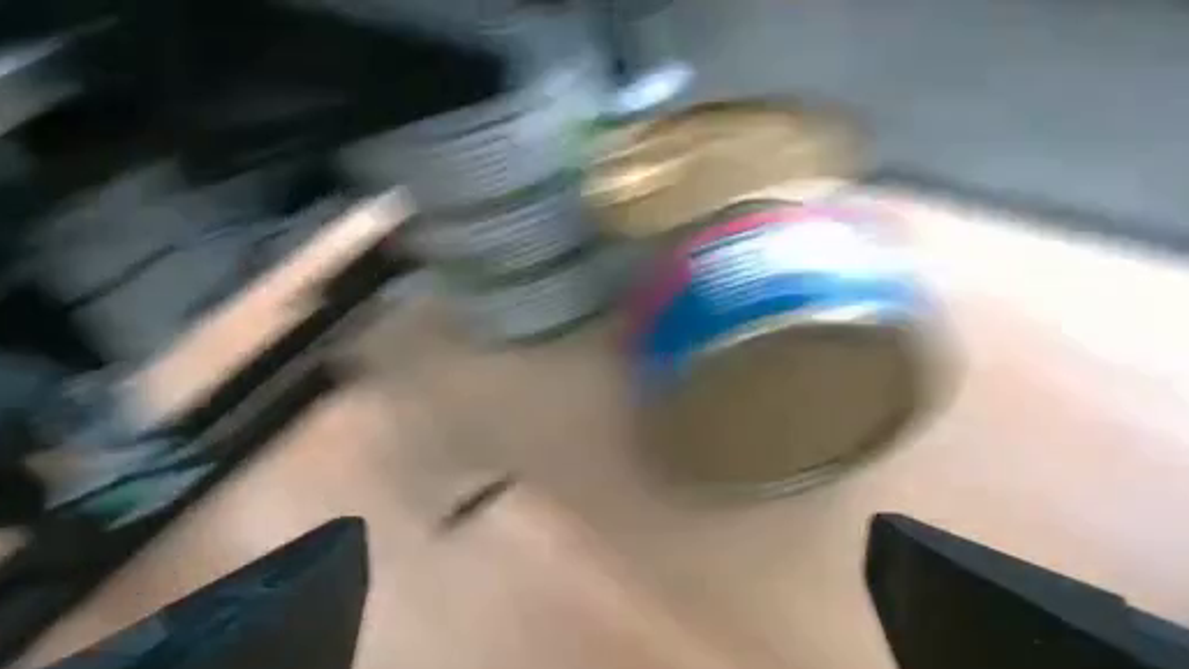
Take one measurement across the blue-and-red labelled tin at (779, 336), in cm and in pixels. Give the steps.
True size ≈ 8.8 cm
Edge pixels: (779, 202), (779, 489)
Apparent size = 489 − 202 = 287 px
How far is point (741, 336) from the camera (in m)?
0.200
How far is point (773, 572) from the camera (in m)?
0.371
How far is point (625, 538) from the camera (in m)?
0.406
